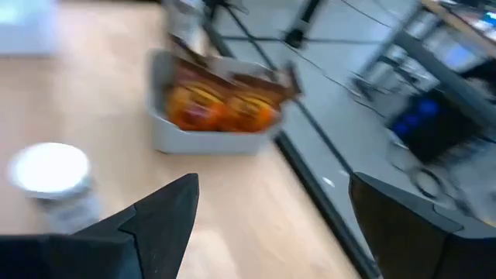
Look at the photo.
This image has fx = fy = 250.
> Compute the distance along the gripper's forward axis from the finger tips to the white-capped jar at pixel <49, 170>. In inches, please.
About 3.0 in
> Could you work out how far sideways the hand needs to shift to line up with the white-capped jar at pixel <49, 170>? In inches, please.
Left 6.6 in
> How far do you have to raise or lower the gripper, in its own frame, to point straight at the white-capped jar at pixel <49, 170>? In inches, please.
Down 1.3 in
